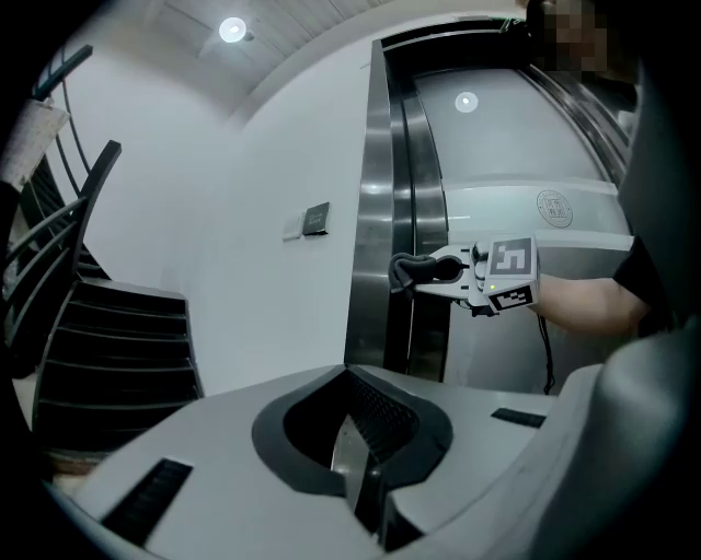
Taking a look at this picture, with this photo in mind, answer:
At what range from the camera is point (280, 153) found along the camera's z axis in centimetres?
70.5

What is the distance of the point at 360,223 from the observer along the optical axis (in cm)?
32.1

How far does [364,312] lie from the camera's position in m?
0.29

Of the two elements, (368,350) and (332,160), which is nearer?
(368,350)

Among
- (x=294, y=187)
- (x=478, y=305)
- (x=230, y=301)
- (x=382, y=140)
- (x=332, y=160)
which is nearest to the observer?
(x=478, y=305)

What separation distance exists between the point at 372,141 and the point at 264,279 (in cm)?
52.6

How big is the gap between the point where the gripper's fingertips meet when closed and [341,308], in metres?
0.24

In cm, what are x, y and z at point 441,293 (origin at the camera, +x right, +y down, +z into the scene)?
(14.3, 2.8, 24.0)

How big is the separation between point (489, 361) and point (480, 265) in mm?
311

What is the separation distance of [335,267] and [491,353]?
1.473 feet

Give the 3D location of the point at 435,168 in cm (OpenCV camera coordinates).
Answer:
(28.3, -35.8, 46.4)

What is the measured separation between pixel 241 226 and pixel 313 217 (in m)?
0.54

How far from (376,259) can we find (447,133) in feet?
2.10

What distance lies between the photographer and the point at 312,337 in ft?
1.23

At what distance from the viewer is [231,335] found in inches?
24.10

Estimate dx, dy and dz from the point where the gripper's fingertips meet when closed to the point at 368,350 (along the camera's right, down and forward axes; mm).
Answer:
(23, 76, 160)

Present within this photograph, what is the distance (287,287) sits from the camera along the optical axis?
1.491 feet

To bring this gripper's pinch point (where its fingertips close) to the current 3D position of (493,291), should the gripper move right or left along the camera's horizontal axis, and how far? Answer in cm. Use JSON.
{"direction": "right", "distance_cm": 16.4}

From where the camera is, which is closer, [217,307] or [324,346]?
[324,346]

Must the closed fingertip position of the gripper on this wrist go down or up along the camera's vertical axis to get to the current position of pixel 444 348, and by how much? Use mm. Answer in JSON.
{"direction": "down", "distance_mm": 138}

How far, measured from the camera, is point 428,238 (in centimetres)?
44.4

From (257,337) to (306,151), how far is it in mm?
735

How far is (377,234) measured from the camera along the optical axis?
0.980ft

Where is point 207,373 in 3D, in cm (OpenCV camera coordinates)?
(-89.2, 61.3, 74.9)

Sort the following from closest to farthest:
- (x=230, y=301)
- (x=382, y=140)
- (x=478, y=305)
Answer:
(x=478, y=305)
(x=382, y=140)
(x=230, y=301)

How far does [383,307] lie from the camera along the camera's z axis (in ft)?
0.88

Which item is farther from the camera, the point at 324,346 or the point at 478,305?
the point at 324,346
